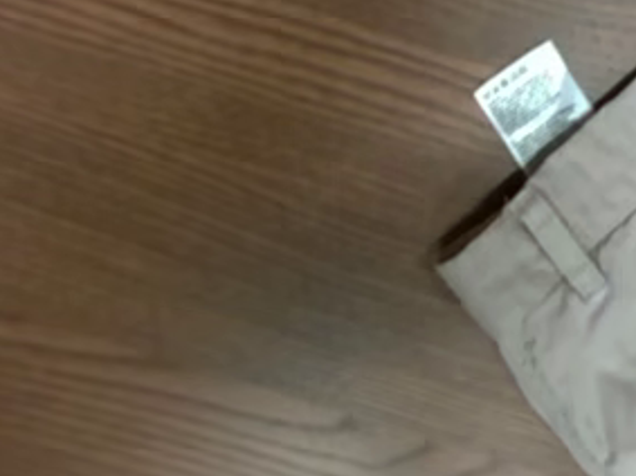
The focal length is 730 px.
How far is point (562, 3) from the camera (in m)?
0.283
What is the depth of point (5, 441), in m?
0.340
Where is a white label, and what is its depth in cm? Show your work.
Pixel: (531, 99)
Opposite edges: (497, 130), (573, 79)
Apparent size = sqrt((573 - 497)^2 + (130 - 79)^2) = 92 px
True size: about 3.6 cm
Depth = focal length * true size / apparent size = 730 * 3.6 / 92 = 28.6 cm
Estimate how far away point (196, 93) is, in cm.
29.6
